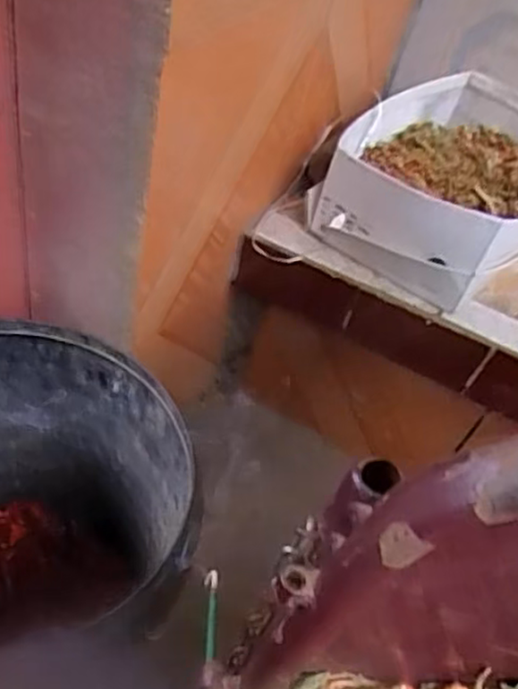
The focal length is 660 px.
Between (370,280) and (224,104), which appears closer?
(224,104)

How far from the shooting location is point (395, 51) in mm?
1062

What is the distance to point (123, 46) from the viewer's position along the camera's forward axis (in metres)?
0.54

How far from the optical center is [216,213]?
757mm

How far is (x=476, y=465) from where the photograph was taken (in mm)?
184

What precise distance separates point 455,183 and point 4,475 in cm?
60.6

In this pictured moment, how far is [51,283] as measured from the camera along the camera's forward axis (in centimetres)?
69.5

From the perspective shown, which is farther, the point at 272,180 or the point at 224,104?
the point at 272,180

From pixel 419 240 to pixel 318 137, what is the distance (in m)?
0.23

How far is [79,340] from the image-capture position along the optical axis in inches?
21.90

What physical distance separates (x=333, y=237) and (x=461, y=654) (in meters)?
0.57

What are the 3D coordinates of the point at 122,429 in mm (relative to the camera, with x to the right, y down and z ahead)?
(-130, 82, 593)

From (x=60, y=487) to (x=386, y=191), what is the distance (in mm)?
476

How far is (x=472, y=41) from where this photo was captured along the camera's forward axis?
39.02 inches

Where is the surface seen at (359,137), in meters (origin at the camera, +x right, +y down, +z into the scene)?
(0.102, -0.226, 0.842)

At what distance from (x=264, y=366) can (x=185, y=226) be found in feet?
1.01

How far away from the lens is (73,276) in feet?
2.22

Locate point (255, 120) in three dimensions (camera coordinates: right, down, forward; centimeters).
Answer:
(-1.3, -21.3, 70.9)

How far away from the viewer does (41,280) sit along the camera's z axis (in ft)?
2.28

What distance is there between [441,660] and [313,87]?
677mm
